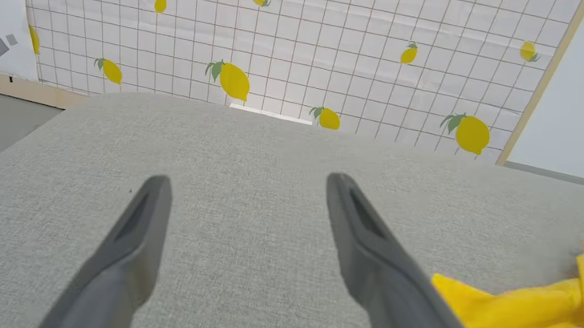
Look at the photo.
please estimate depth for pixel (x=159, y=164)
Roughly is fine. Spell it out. Thirty-four centimetres.
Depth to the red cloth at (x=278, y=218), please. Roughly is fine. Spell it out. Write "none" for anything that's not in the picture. none
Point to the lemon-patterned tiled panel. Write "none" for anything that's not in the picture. (x=298, y=6)
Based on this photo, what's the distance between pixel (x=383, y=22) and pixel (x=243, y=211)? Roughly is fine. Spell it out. Seventy-one centimetres.
